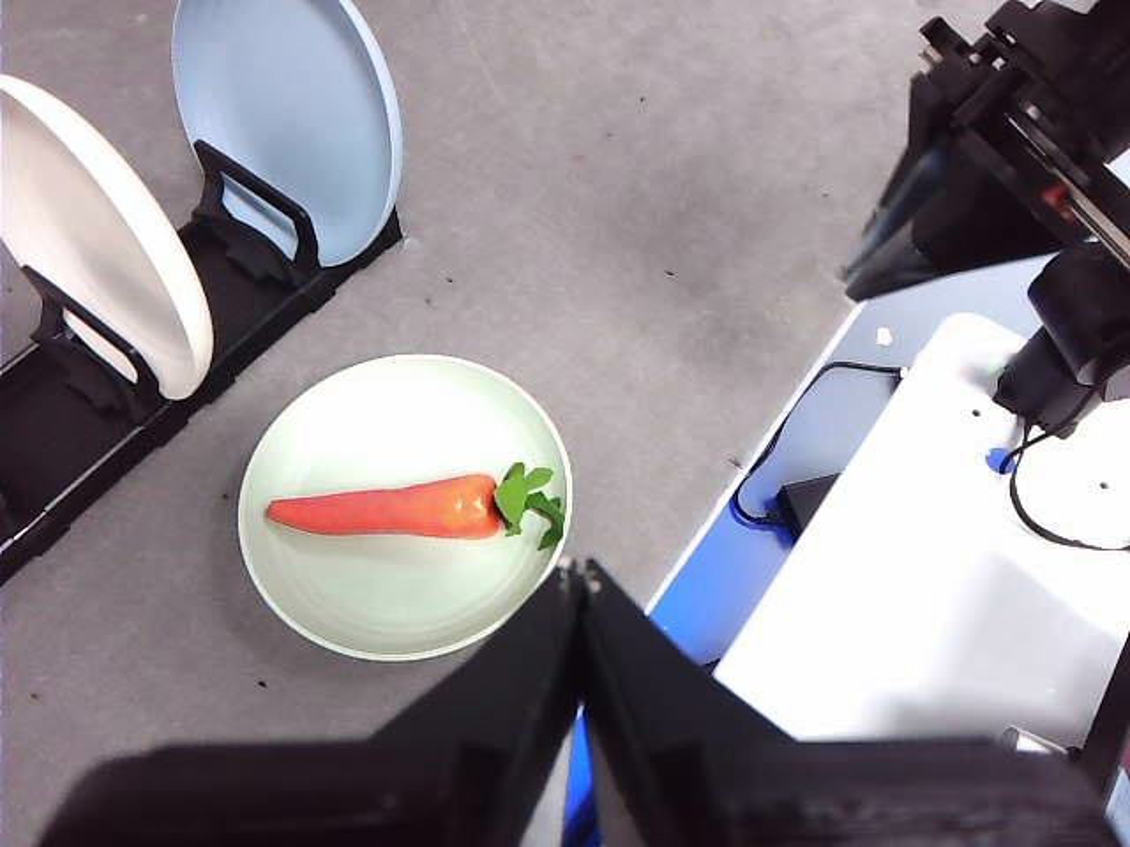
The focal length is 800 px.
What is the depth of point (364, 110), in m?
0.510
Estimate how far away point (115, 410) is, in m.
0.518
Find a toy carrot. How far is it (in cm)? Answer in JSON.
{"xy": [461, 507], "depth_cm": 47.4}
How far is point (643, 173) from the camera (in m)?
0.656
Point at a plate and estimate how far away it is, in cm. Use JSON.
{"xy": [394, 422], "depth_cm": 52.6}
